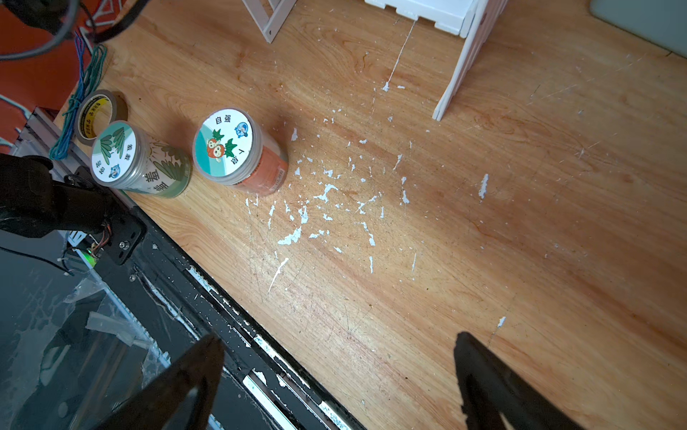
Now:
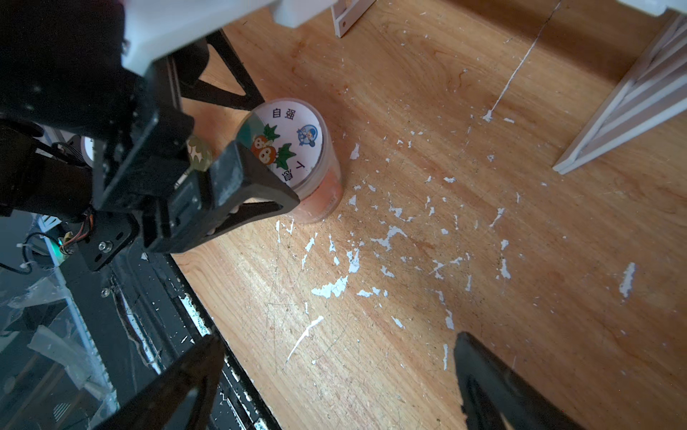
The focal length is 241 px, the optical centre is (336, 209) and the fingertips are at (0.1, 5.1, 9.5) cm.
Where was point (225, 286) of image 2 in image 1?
[218, 253]
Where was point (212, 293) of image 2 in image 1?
[209, 260]
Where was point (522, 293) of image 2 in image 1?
[417, 211]
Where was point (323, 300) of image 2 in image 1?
[286, 247]
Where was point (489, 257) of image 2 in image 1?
[394, 191]
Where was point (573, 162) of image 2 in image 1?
[443, 109]
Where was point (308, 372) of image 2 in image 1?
[284, 296]
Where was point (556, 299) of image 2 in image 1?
[439, 209]
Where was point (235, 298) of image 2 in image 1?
[226, 260]
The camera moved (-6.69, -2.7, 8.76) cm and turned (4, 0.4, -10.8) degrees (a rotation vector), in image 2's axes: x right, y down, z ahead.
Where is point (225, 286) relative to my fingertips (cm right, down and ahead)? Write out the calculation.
Match in image 1: (218, 253)
Lens distortion: small
Without the rotation = (218, 253) rotated by (-4, -0.4, 10.8) degrees = (207, 247)
Disparity in y = 247 − 286 = -39 px
Pixels from centre = 247 − 209 = 38 px
Depth = (focal length × move down − pixels from centre × move ahead) ÷ disparity = (241 × (-2.7) − 38 × 8.76) ÷ (-39) = (-650.7 − 332.88) ÷ (-39) = -983.58 ÷ (-39) = 25.2 cm
Right of the camera ≈ -11.5 cm
Down from the camera ≈ 7.5 cm
Offset = (right, down, depth) − fingertips = (-11.5, 7.5, 25.2) − (0.1, 5.1, 9.5) = (-11.6, 2.4, 15.7) cm
Would closing now pinch that exact spot? no
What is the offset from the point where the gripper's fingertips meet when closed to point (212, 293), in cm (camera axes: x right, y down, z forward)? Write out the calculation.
Match in image 1: (209, 260)
Lens distortion: small
Without the rotation = (209, 260) rotated by (-4, -0.4, 10.8) degrees = (196, 252)
Disparity in y = 252 − 293 = -41 px
Pixels from centre = 252 − 209 = 43 px
Depth = (focal length × move down − pixels from centre × move ahead) ÷ disparity = (241 × (-2.7) − 43 × 8.76) ÷ (-41) = (-650.7 − 376.68) ÷ (-41) = -1027.38 ÷ (-41) = 25.1 cm
Right of the camera ≈ -12.9 cm
Down from the camera ≈ 8.2 cm
Offset = (right, down, depth) − fingertips = (-12.9, 8.2, 25.1) − (0.1, 5.1, 9.5) = (-13.0, 3.1, 15.6) cm
Would closing now pinch that exact spot? no
